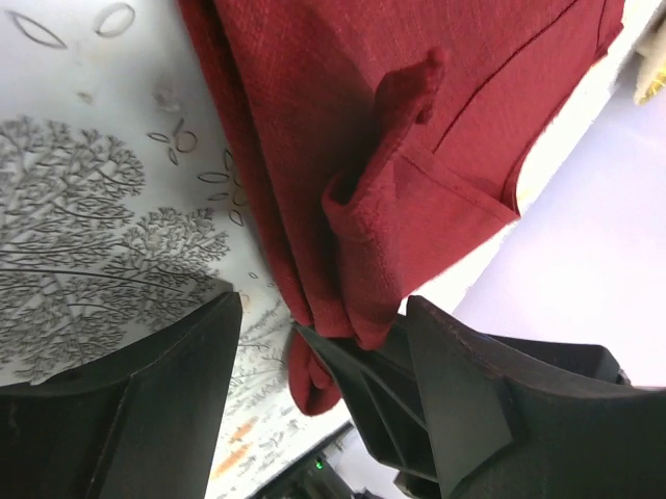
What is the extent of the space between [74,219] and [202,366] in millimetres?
47

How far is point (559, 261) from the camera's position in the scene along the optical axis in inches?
23.04

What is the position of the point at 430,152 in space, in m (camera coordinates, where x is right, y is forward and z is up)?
(0.050, 0.193, 0.048)

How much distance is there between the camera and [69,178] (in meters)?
0.081

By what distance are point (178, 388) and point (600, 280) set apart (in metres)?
0.629

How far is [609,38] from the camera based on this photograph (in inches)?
12.46

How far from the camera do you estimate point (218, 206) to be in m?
0.117

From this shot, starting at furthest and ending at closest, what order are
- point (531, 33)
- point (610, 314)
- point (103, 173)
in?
point (610, 314) → point (531, 33) → point (103, 173)

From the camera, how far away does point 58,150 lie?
0.249 feet

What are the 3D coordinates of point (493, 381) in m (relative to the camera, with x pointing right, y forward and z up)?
(0.030, 0.073, -0.023)

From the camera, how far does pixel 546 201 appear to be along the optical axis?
0.586 meters

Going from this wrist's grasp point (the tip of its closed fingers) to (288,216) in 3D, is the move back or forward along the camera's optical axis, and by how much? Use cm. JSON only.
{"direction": "back", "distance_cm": 3.5}

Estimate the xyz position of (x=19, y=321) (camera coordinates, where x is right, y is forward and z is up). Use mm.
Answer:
(-70, 92, -16)

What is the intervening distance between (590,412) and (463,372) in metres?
0.042

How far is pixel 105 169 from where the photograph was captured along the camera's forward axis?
0.279 ft

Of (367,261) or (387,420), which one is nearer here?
(367,261)

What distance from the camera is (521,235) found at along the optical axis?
1.988 ft

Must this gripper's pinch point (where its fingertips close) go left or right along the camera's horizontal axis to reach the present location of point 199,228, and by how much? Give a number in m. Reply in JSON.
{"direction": "left", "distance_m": 0.035}

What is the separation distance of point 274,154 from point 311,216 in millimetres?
22

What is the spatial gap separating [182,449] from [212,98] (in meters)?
0.081

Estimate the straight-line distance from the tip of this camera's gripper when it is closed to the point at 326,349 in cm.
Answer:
5.1

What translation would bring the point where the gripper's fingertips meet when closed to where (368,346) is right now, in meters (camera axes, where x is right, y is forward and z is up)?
(0.020, 0.019, -0.021)

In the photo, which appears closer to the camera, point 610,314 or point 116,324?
point 116,324

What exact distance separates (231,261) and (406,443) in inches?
4.65

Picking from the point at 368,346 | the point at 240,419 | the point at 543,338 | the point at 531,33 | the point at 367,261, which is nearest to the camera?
the point at 367,261

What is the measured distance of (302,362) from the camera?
0.735ft

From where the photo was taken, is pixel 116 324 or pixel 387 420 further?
pixel 387 420
